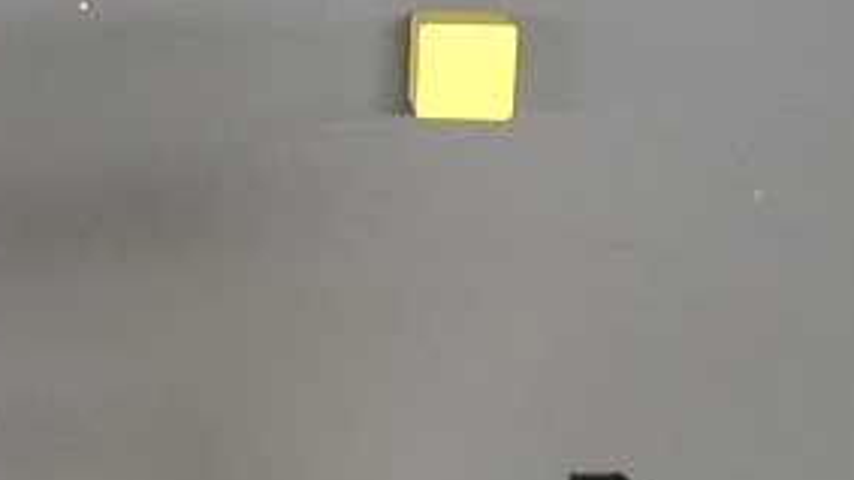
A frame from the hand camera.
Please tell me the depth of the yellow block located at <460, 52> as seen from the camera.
Roughly 23.3 inches from the viewpoint.
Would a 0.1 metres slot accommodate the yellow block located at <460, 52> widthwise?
Yes.
